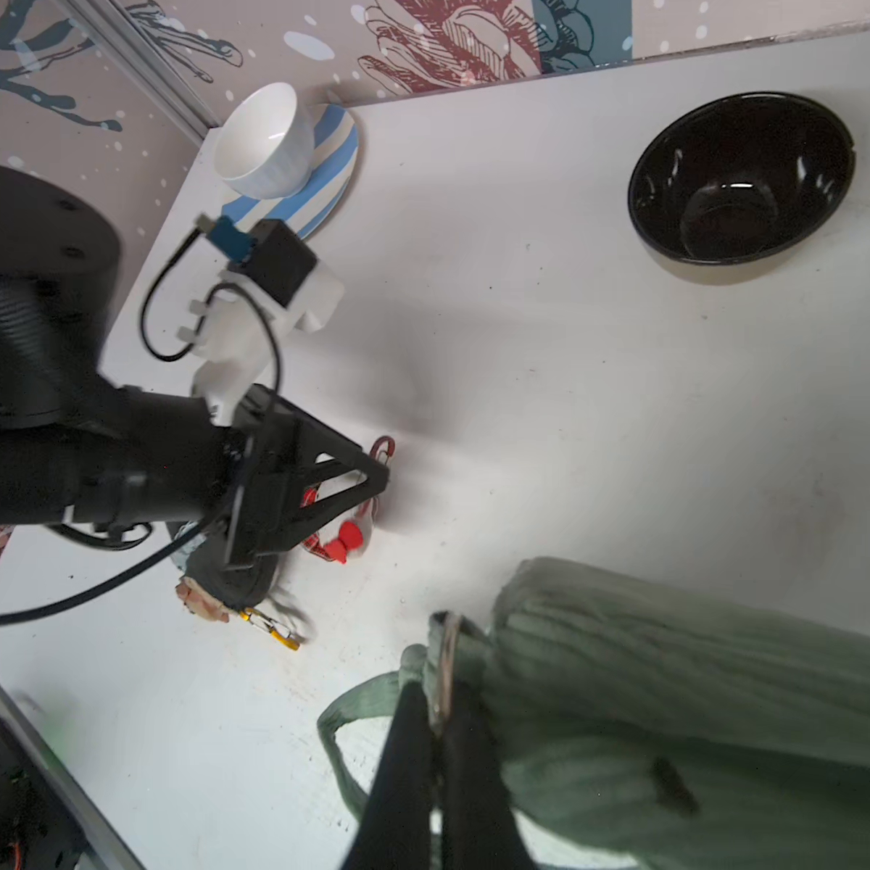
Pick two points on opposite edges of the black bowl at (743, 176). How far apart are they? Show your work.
Real size ≈ 9.7 cm
Edges: (715, 100), (767, 255)
Apparent size = √((767 - 715)² + (255 - 100)²) = 163 px
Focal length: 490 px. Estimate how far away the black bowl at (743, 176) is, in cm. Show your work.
Depth = focal length · real size / apparent size = 490 · 9.7 / 163 = 29.2 cm
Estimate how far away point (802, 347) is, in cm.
29.4
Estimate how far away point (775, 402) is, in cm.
29.1
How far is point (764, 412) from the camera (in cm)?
29.2
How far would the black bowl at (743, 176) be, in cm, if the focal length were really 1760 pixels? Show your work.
Depth = focal length · real size / apparent size = 1760 · 9.7 / 163 = 104.7 cm
